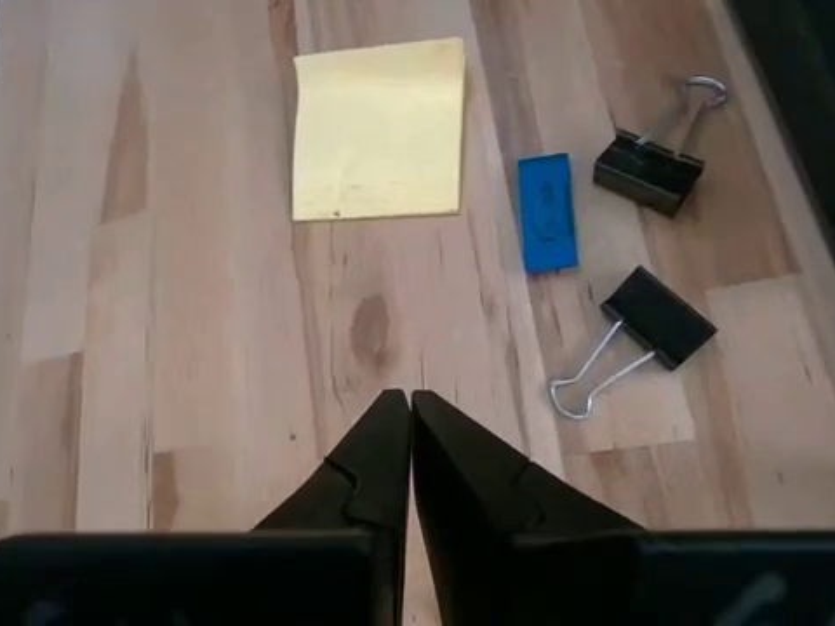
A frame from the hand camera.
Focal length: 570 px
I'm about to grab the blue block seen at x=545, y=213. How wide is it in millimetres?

20 millimeters

